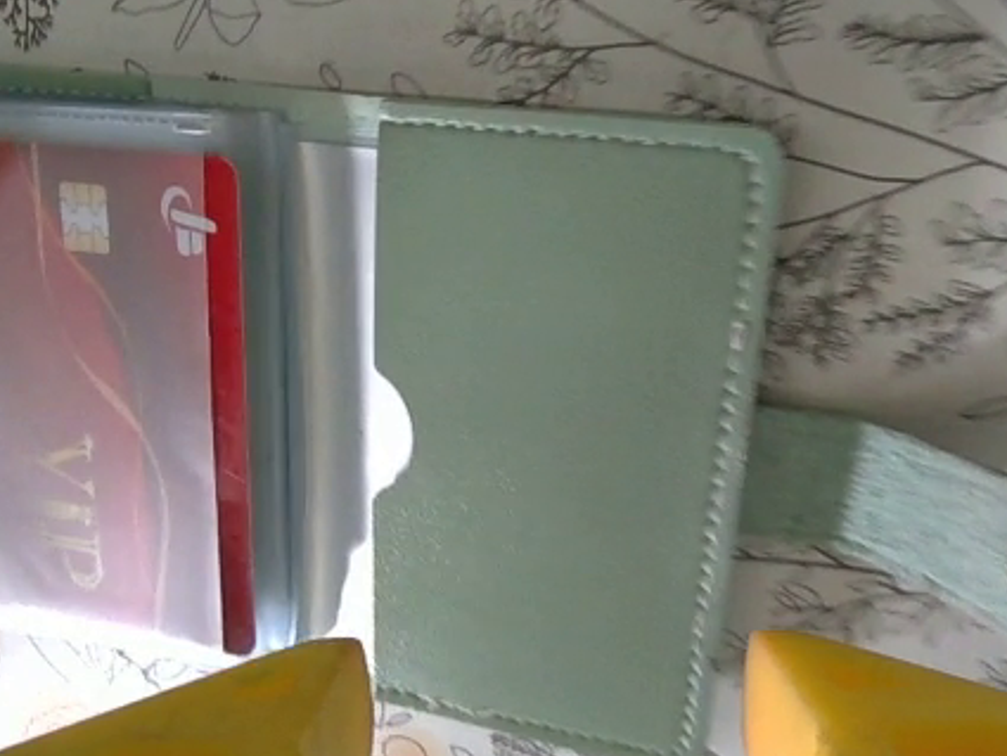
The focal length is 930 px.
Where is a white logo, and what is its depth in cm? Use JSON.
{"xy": [190, 226], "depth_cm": 14.3}
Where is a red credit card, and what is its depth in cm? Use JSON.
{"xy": [79, 254], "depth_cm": 14.8}
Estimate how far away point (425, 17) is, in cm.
13.9
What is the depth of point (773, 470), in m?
0.143
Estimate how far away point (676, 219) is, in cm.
13.2
